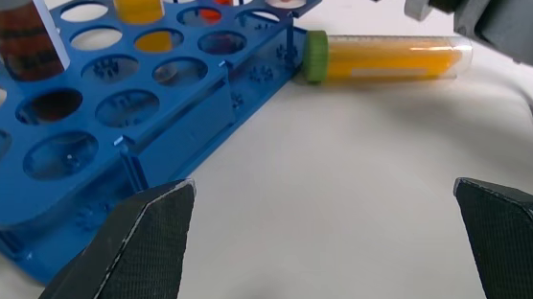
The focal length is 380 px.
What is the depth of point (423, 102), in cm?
25.5
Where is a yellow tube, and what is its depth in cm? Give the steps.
Location: (386, 57)
Edge pixels: (303, 57), (470, 57)
Apparent span = 470 - 303 = 167 px
Real span: about 11.8 cm
Distance from the camera = focal length * real span / apparent span = 380 * 11.8 / 167 = 26.9 cm
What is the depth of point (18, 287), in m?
0.159
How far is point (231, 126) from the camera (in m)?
0.226
